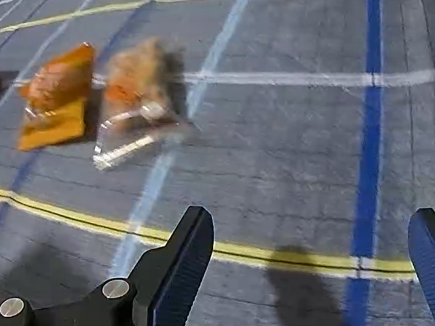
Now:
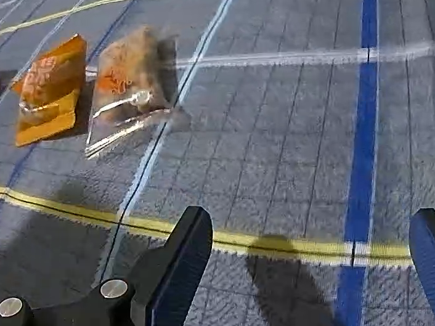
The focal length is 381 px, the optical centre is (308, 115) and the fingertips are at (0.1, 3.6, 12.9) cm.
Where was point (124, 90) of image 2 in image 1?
[134, 101]
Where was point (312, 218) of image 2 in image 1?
[320, 233]
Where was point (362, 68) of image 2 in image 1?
[367, 91]
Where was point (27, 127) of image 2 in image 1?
[32, 131]
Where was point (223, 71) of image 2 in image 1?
[231, 88]
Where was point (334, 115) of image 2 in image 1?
[340, 137]
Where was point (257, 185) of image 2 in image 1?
[267, 201]
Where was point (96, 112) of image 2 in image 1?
[105, 121]
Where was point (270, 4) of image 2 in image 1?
[276, 22]
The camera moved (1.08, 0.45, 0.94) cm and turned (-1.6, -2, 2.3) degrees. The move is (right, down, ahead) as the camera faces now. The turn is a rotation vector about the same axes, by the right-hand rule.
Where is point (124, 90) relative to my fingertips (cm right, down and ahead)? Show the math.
Match in image 1: (134, 101)
Lens distortion: too large to triangulate
Estimated depth: about 19.3 cm
Right of the camera: about -10.2 cm
Down from the camera: about -1.4 cm
Offset = (right, down, depth) - fingertips = (-10.2, -1.4, 19.3) - (0.1, 3.6, 12.9) = (-10.3, -5.0, 6.4) cm
Between the fingers? no
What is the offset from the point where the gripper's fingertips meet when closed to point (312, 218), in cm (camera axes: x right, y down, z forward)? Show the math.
Match in image 1: (320, 233)
Lens distortion: small
With the camera's turn undone = (320, 233) rotated by (1.6, 2, -2.3) degrees = (338, 221)
Shift in x = 338 - 312 = 26 px
Pixels from centre = 338 - 308 = 30 px
Depth = (focal length * move right - pixels from centre * move ahead) / shift = (381 * 1.08 - 30 * 0.94) / 26 = (411.48 - 28.2) / 26 = 383.28 / 26 = 14.7 cm
Right of the camera = (x - centre x) * depth / focal length = (312 - 308) * 14.7 / 381 = 0.2 cm
Down from the camera = (y - centre y) * depth / focal length = (218 - 115) * 14.7 / 381 = 4.0 cm
Offset = (right, down, depth) - fingertips = (0.2, 4.0, 14.7) - (0.1, 3.6, 12.9) = (0.1, 0.4, 1.8) cm
Between the fingers? no
